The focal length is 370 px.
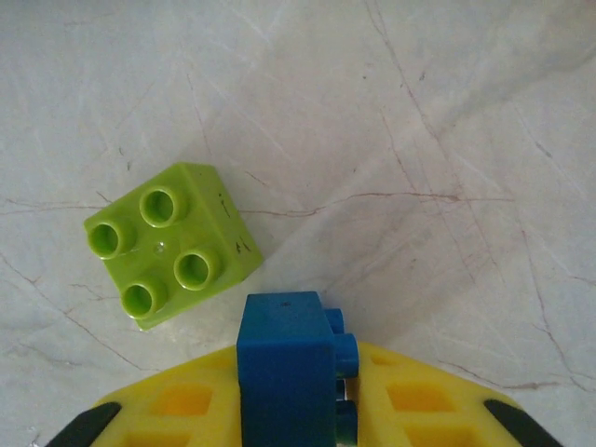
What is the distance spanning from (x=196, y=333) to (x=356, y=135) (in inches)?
2.90

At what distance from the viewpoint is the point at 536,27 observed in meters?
0.086

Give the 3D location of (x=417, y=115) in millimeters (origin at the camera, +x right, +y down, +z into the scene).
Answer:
(31, -28, 92)

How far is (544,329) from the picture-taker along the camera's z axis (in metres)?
0.093

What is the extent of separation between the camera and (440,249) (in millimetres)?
95

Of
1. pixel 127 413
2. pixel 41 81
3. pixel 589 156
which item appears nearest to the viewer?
pixel 127 413

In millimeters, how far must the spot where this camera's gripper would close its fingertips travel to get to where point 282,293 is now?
19

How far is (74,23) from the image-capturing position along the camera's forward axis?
104 mm

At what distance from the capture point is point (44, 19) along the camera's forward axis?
10.6 cm

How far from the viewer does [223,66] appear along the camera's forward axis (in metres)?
0.099

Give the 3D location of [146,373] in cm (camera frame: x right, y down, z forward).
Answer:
(-4.6, 4.7, 11.4)

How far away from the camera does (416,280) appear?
0.097 meters

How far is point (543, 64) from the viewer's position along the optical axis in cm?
8.6

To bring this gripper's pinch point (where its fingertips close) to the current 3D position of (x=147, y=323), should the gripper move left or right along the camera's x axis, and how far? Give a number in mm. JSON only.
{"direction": "left", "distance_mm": 38}

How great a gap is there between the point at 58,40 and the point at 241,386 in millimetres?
109

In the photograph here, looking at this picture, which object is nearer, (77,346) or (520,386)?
(520,386)

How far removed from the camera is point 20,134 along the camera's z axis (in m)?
0.112

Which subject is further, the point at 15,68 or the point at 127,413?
the point at 15,68

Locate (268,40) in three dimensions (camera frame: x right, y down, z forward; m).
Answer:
(-0.007, -0.049, 0.096)

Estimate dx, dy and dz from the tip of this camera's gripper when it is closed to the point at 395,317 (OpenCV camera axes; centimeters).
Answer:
(2.6, -1.0, 0.7)

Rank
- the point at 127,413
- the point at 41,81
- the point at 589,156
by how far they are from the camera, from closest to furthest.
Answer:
the point at 127,413 → the point at 589,156 → the point at 41,81

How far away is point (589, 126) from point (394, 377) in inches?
2.96

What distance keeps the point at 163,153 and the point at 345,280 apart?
0.207 ft

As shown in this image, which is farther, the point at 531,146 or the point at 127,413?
the point at 531,146

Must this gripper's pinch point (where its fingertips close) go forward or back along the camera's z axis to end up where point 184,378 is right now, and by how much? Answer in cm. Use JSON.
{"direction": "back", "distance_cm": 2.1}

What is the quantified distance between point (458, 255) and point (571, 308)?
31 mm

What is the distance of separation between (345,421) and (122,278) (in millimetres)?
61
